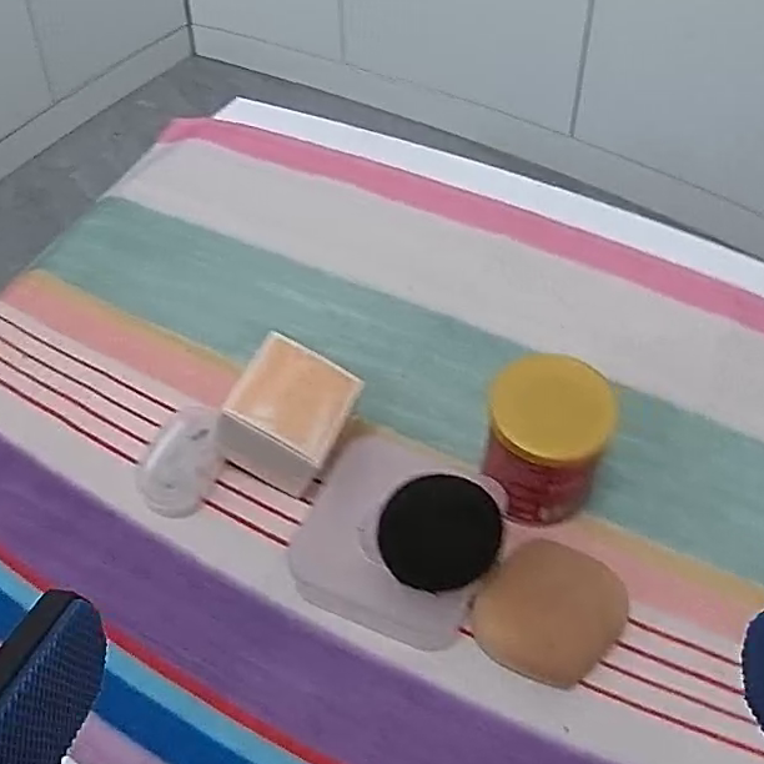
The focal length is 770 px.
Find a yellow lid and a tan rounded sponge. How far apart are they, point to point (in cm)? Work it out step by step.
Yellow lid: pixel (551, 402), depth ≈ 32.7 cm
Tan rounded sponge: pixel (551, 611), depth ≈ 31.2 cm
Difference across the image ≈ 8.8 cm
Depth difference = 32.7 - 31.2 = 1.5 cm
Distance = sqrt(difference across the image^2 + depth difference^2) = sqrt(8.8^2 + 1.5^2) = 8.9 cm
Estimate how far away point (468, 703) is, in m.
0.302
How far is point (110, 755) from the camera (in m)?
0.279
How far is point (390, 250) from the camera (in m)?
0.476
